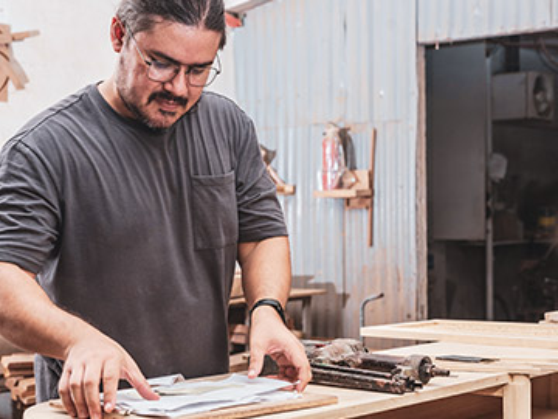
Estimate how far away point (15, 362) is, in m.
4.930
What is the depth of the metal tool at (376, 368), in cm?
186.1
